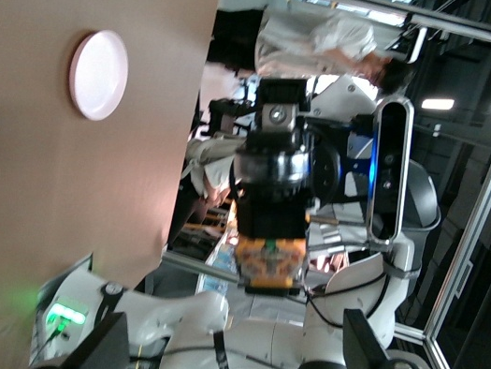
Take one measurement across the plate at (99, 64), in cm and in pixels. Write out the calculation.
True span ≈ 18.5 cm
Opposite edges: (98, 32), (98, 120)
Span in the image = 120 - 32 = 88 px
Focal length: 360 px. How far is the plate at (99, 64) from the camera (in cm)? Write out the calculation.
Distance = focal length · true span / span in the image = 360 · 18.5 / 88 = 75.7 cm
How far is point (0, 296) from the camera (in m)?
0.688
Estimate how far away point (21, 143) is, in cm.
62.7
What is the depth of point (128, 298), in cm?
85.0
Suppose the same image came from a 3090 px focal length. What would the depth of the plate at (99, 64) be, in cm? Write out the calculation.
Distance = focal length · true span / span in the image = 3090 · 18.5 / 88 = 649.6 cm
